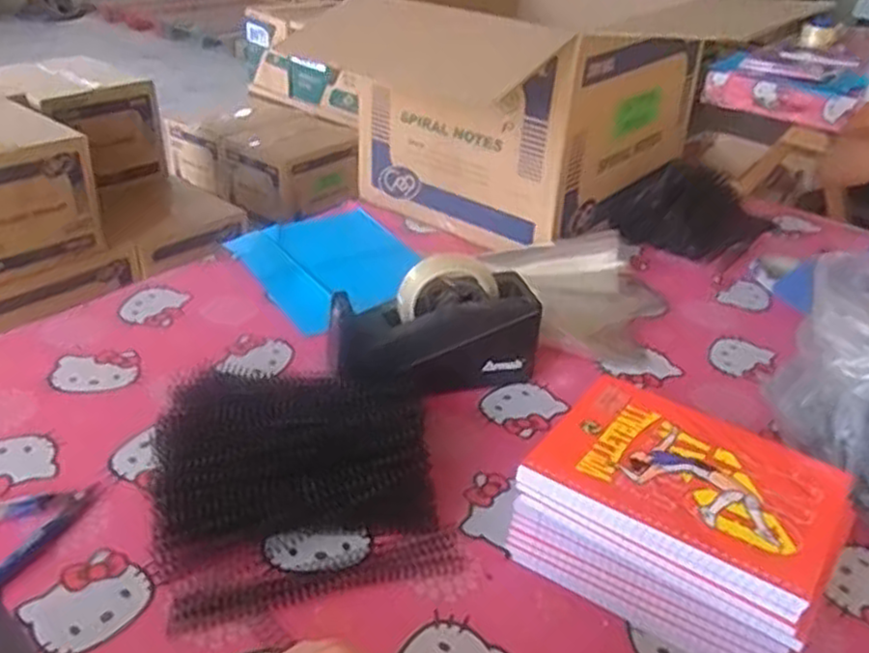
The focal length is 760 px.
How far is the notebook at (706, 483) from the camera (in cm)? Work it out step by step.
Opposite edges: (559, 419), (837, 559)
Physical span ≈ 22.7 cm
Span in pixels = √((837 - 559)² + (559 - 419)²) = 311 px
Distance from the camera = focal length · physical span / span in pixels = 760 · 22.7 / 311 = 55.5 cm
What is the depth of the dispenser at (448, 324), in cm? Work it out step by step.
Opposite edges: (329, 324), (540, 324)
Physical span ≈ 20.2 cm
Span in pixels = 540 - 329 = 211 px
Distance from the camera = focal length · physical span / span in pixels = 760 · 20.2 / 211 = 72.8 cm
